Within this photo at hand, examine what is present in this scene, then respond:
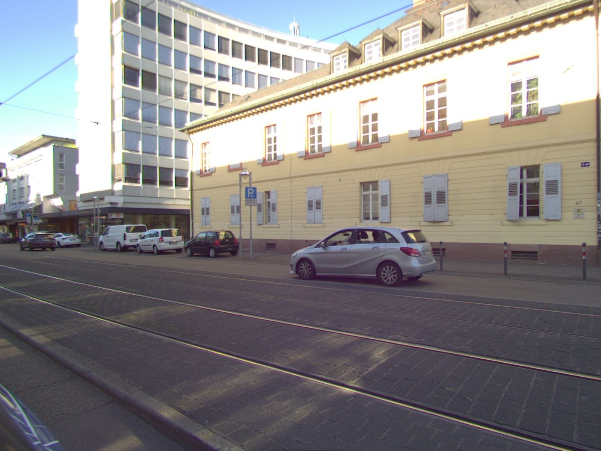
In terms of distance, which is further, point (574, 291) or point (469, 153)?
point (469, 153)

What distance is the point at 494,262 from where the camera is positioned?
14376 millimetres

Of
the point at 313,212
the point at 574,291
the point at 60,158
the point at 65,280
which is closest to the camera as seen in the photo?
the point at 574,291

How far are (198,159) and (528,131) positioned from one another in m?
21.9

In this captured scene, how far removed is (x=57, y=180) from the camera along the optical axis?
2040 inches

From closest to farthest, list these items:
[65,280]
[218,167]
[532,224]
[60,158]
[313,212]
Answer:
[65,280]
[532,224]
[313,212]
[218,167]
[60,158]

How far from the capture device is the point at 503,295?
26.0 feet

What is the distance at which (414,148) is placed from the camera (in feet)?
55.4

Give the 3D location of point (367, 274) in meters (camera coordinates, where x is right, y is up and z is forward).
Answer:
(1.77, -1.24, 9.78)

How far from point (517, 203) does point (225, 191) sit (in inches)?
725

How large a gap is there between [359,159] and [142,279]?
11.9 meters

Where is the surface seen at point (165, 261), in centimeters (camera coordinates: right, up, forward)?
(-693, -182, 1973)

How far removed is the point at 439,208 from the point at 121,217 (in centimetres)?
3125

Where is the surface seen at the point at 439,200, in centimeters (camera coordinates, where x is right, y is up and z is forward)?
(604, 104, 1602)

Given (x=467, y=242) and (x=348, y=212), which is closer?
(x=467, y=242)

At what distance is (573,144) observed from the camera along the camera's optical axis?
12.9 metres

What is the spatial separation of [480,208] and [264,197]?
514 inches

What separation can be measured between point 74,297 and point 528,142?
50.0 ft

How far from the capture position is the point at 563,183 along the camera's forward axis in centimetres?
1308

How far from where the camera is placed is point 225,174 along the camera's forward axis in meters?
26.5

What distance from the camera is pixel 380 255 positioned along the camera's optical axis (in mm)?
9535

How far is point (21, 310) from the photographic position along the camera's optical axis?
7.02 meters

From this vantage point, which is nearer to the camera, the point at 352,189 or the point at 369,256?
the point at 369,256
